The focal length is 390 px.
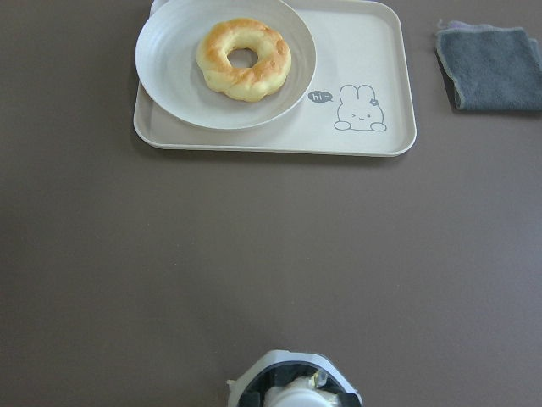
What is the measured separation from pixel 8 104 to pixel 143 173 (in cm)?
17.1

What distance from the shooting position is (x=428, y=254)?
0.40 m

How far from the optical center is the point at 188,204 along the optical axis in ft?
1.30

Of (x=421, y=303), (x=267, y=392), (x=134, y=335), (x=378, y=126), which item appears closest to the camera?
(x=267, y=392)

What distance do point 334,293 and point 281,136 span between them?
17.4 centimetres

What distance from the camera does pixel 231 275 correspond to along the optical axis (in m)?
0.38

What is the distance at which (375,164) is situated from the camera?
0.43 metres

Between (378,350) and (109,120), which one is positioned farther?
(109,120)

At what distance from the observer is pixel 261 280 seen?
1.231 feet

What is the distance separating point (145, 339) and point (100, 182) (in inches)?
6.38

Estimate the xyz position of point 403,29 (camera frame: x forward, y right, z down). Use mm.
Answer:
(501, 168, -225)

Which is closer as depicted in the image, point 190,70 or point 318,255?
point 318,255

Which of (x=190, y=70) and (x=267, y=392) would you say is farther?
(x=190, y=70)

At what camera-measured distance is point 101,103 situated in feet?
1.41

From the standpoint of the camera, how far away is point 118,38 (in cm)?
46.4

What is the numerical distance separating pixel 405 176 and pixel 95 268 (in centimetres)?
32.7

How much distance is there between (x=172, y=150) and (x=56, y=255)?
0.495 ft

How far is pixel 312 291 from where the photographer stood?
37.5 centimetres

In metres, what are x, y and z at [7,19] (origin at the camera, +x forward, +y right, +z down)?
(0.463, -0.313, -0.221)

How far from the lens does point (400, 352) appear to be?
0.36 m

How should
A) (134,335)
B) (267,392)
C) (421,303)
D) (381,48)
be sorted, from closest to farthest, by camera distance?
(267,392) → (134,335) → (421,303) → (381,48)

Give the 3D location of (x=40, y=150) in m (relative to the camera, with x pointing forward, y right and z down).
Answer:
(0.406, -0.239, -0.057)

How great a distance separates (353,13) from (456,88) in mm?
162
